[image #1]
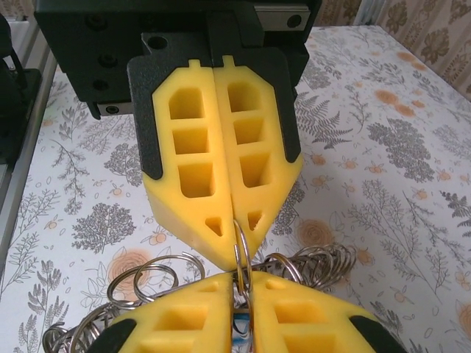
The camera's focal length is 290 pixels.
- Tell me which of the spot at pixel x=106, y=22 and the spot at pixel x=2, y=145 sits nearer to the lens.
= spot at pixel x=106, y=22
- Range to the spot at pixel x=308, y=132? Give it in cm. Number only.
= 42.4
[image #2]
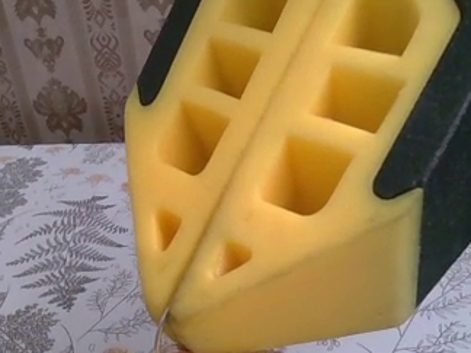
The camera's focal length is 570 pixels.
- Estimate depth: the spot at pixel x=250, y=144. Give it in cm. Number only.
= 8.4
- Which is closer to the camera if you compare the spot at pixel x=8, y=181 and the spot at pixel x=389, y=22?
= spot at pixel x=389, y=22
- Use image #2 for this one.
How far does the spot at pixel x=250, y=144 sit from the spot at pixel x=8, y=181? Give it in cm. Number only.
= 54.7
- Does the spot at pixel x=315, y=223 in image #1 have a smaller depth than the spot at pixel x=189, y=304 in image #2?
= no
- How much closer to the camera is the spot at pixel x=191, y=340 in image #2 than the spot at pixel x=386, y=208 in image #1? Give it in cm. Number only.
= 26.3
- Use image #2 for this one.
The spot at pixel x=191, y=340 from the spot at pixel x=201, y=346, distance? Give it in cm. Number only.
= 0.3
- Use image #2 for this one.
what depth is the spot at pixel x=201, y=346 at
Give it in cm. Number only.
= 8.6
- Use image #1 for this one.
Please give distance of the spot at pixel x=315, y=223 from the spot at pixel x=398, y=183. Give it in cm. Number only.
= 13.7
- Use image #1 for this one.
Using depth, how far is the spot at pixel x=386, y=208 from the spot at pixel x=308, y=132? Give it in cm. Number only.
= 15.0
